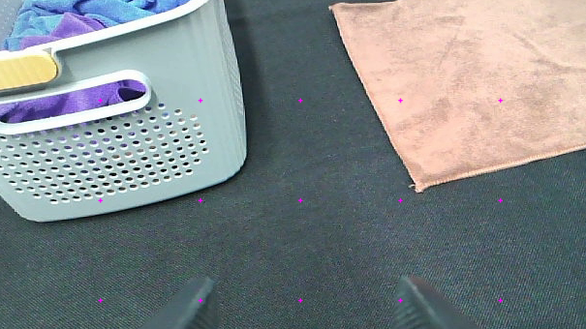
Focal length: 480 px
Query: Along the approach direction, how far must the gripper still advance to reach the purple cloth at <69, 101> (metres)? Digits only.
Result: 0.272
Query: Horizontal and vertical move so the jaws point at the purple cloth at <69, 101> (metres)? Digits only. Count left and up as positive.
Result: (0.177, 0.002)
